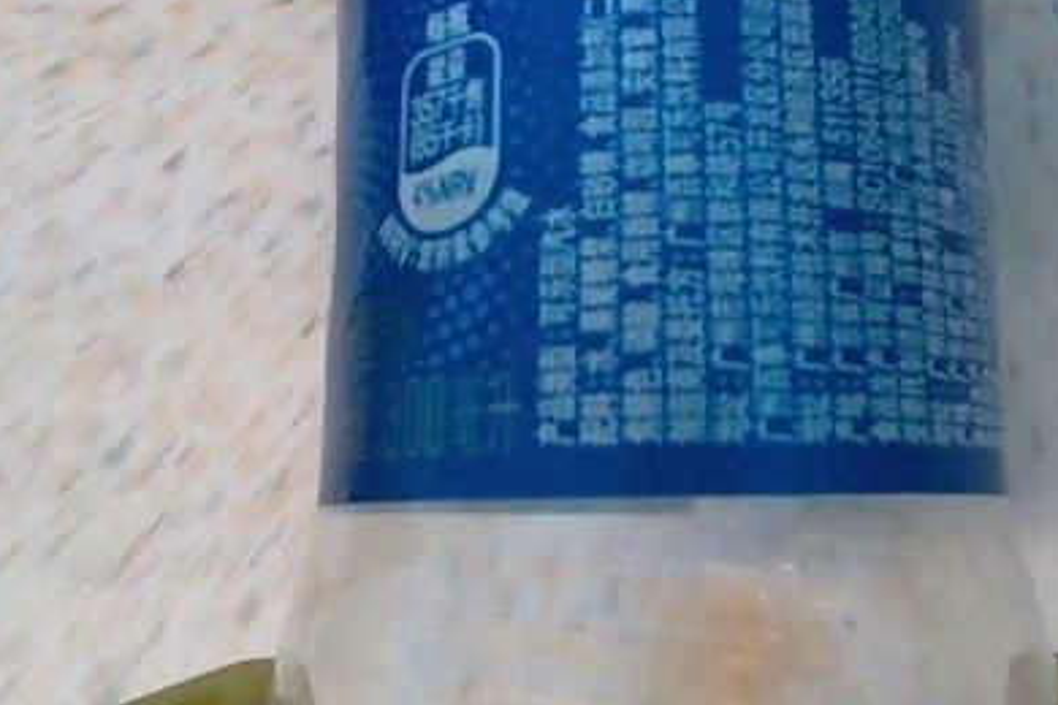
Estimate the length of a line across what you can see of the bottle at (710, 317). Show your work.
Real span ≈ 5.1 cm
Edges: (332, 317), (991, 317)
Span in pixels = 991 - 332 = 659 px
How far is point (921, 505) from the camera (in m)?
0.072
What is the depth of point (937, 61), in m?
0.082
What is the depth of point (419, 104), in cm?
7.8
